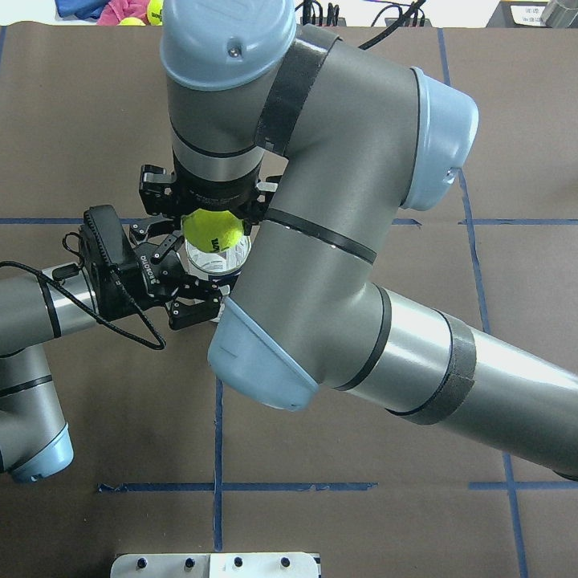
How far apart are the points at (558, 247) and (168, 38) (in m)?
0.800
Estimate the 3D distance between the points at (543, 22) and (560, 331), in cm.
63.3
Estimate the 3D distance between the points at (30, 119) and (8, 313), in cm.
53.2
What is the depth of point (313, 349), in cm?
33.3
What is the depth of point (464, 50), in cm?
102.4
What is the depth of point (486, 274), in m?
0.866
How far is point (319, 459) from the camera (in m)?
0.769
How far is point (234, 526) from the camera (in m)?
0.737
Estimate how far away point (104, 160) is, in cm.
93.7
